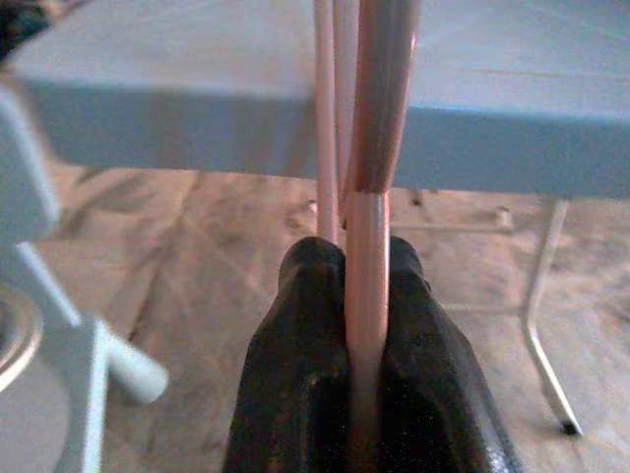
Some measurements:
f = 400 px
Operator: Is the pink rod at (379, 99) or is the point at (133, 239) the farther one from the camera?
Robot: point at (133, 239)
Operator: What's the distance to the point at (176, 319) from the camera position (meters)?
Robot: 0.915
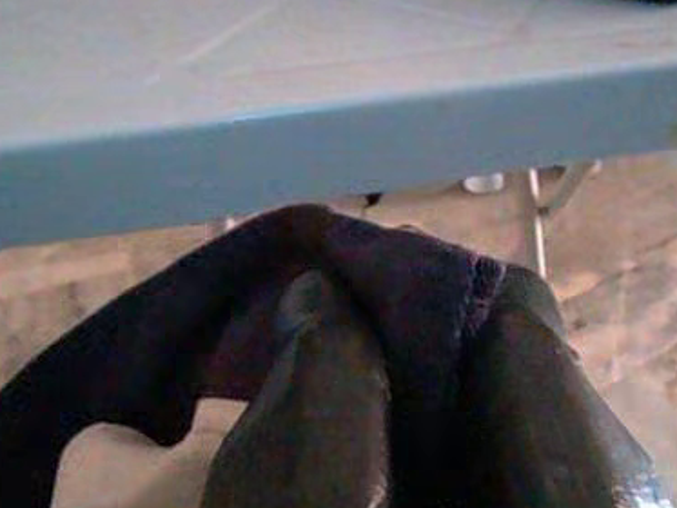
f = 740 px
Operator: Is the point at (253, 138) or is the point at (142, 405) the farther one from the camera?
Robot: point at (253, 138)
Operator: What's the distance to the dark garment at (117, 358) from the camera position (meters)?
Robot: 0.132
